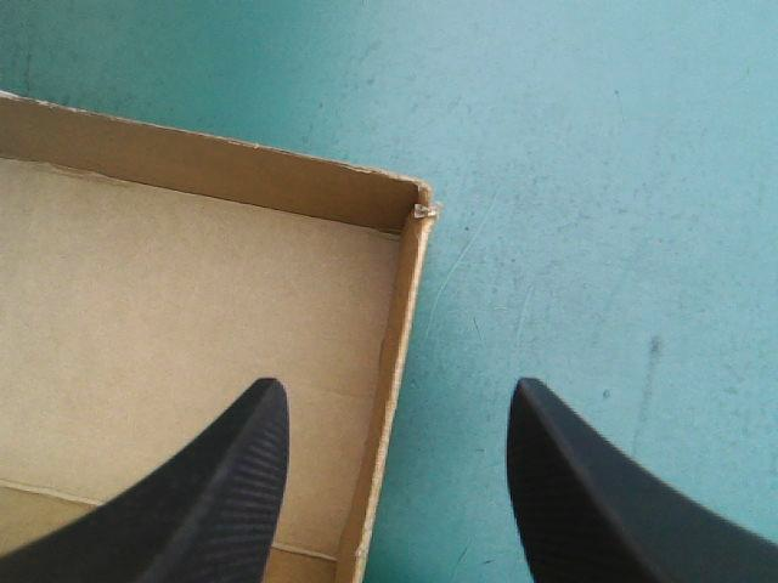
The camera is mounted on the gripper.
**Question:** Quick check: fingertips to the box near (182, 266), along the approach axis, how far? Answer in mm. No need to be exact. Leave out the unit.
**Answer:** 208

**Question:** Looking at the gripper, is the box near (182, 266) off to its left or its right?
**Answer:** left

